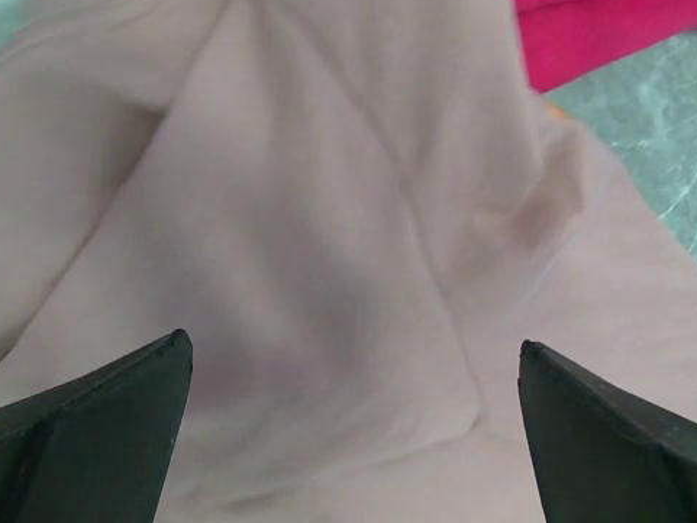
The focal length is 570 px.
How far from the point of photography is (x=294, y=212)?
0.226 metres

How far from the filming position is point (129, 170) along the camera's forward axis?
201mm

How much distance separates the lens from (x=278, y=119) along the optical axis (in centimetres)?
21.4

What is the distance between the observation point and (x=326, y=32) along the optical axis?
0.211m

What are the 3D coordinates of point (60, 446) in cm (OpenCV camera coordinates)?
(-4.6, 2.9, 9.0)

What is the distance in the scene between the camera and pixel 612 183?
0.281 metres

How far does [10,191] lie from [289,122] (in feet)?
0.316

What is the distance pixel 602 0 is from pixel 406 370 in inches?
6.99

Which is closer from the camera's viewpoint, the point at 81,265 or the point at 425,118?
the point at 81,265

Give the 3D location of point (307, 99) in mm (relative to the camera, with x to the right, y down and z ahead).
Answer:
(-15, -61, 216)

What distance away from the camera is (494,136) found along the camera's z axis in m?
0.249

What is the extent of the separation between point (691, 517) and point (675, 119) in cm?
27.4

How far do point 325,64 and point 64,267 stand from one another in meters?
0.119

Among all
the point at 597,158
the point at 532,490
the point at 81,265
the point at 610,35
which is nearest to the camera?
the point at 81,265

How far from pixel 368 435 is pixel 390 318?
0.062m

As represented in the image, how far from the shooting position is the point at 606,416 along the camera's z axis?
90 millimetres

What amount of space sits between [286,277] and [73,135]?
0.091 metres

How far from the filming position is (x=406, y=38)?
0.222 metres

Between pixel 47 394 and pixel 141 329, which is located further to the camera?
pixel 141 329

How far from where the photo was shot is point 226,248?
22.1cm

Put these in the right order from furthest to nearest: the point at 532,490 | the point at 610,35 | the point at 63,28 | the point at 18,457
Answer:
the point at 532,490 → the point at 610,35 → the point at 63,28 → the point at 18,457

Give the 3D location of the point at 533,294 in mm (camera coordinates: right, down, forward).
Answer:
(94, 17, 284)
